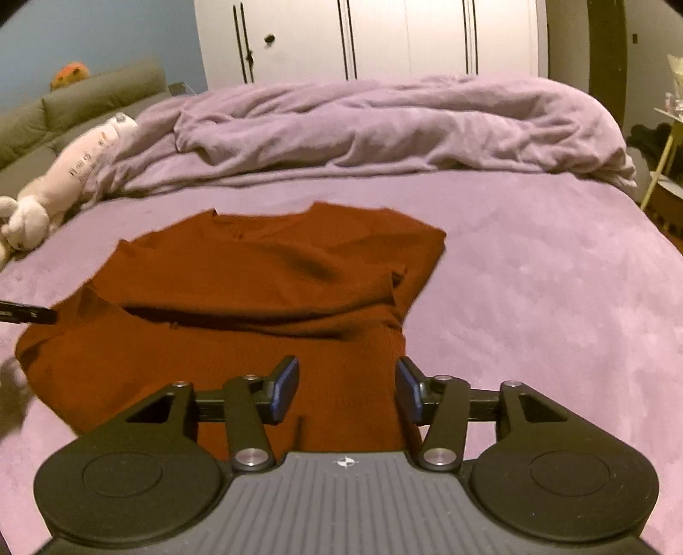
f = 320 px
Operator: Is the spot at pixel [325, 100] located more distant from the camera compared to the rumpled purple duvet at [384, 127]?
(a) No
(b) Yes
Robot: b
